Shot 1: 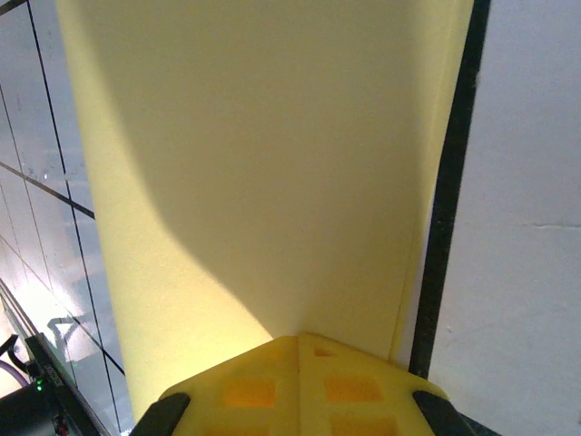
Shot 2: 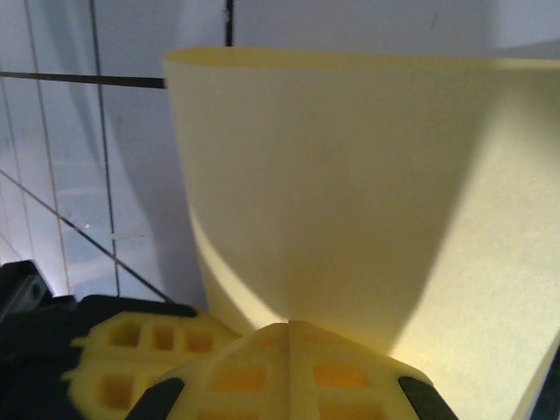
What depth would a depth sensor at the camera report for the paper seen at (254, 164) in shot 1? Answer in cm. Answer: 8.7
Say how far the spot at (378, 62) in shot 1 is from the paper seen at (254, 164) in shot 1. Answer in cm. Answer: 3.8
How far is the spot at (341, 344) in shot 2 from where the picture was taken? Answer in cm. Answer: 7.6
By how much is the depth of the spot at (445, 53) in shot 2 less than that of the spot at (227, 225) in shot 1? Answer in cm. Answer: 3.3
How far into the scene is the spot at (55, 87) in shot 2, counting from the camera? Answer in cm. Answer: 21.5
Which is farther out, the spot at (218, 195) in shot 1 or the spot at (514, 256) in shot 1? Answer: spot at (218, 195) in shot 1
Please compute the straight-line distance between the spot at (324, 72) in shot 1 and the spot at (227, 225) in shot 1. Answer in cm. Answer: 5.0
